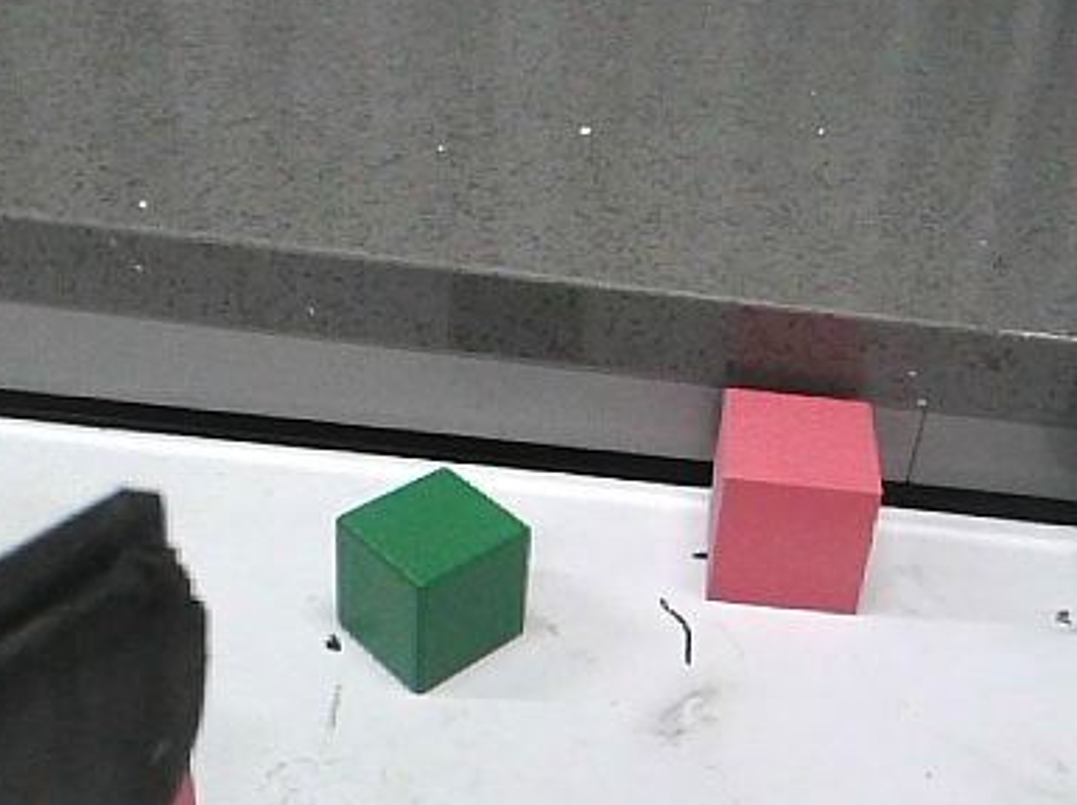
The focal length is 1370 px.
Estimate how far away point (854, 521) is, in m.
0.506
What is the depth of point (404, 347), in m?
0.560
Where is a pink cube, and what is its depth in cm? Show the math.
Pixel: (798, 473)
Edge pixels: (785, 604), (806, 398)
Span in pixels = √((806 - 785)² + (604 - 398)²) = 207 px
True span ≈ 8.0 cm
Distance = focal length · true span / span in pixels = 1370 · 8.0 / 207 = 52.9 cm
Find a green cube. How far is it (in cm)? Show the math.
Pixel: (432, 560)
Edge pixels: (342, 623), (527, 531)
Span in pixels = √((527 - 342)² + (623 - 531)²) = 207 px
True span ≈ 7.5 cm
Distance = focal length · true span / span in pixels = 1370 · 7.5 / 207 = 49.6 cm
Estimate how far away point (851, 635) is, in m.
0.521
